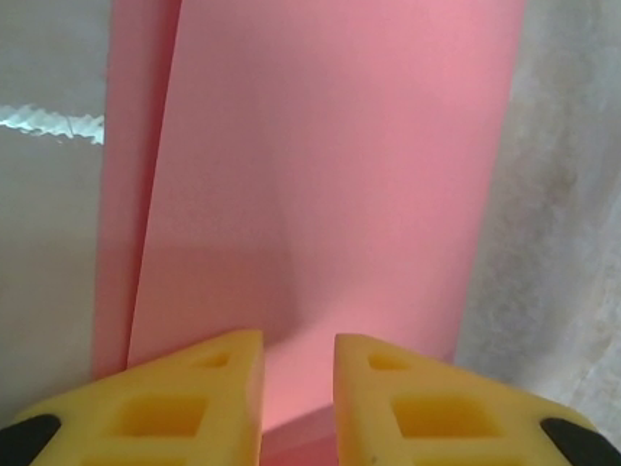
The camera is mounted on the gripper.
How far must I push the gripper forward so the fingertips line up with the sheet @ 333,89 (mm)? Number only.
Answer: 22
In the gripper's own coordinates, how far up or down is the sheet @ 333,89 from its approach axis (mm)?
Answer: up 39
